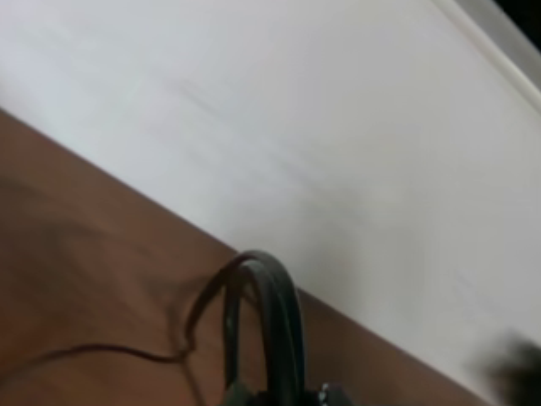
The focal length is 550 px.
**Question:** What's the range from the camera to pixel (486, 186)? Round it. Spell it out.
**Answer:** fifty-six centimetres

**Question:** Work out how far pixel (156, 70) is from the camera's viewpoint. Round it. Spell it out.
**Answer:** fifty-one centimetres

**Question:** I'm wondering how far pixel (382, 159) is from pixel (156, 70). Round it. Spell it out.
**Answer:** twenty-three centimetres

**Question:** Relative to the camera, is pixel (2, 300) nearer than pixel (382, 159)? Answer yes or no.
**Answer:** yes

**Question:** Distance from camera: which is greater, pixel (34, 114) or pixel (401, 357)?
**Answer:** pixel (401, 357)

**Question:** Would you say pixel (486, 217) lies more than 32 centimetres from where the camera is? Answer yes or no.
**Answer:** yes

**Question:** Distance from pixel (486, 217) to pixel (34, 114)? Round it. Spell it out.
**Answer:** forty-eight centimetres

